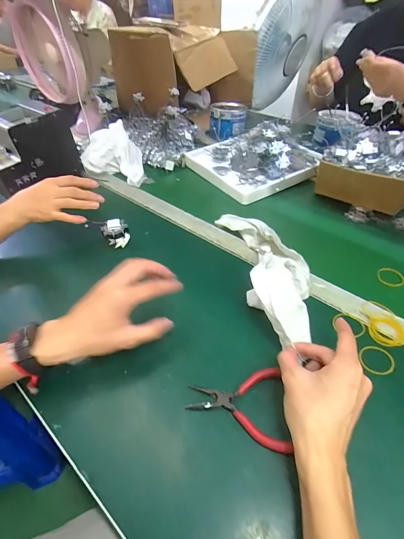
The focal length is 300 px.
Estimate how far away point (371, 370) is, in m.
0.37
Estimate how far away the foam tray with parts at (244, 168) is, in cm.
72.3
